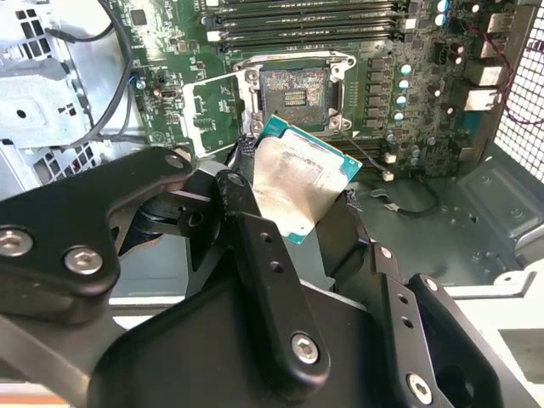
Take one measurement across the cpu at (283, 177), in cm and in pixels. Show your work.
True size ≈ 4.0 cm
Endpoints: (254, 161), (331, 205)
Size in the image = √((331 - 254)² + (205 - 161)²) = 89 px
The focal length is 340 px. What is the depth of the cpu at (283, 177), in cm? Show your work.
Depth = focal length × true size / size in the image = 340 × 4.0 / 89 = 15.3 cm
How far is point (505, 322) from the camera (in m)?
0.238
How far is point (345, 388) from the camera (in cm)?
6.5
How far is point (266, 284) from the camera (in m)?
0.072
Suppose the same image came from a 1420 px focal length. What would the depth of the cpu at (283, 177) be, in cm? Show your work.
Depth = focal length × true size / size in the image = 1420 × 4.0 / 89 = 63.8 cm
